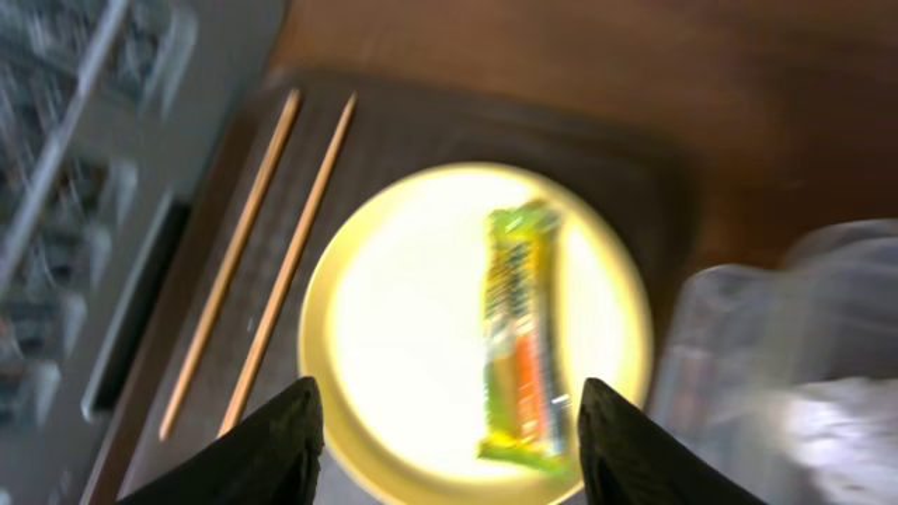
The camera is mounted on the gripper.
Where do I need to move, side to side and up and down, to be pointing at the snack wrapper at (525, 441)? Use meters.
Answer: 0.041 metres right / 0.114 metres down
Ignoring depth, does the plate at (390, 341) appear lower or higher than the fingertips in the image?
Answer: higher
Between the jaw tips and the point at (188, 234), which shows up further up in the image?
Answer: the point at (188, 234)
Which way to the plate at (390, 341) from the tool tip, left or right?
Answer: left
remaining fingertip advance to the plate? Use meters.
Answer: about 0.148 metres
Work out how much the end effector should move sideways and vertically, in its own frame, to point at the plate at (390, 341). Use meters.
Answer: 0.032 metres left / 0.087 metres down
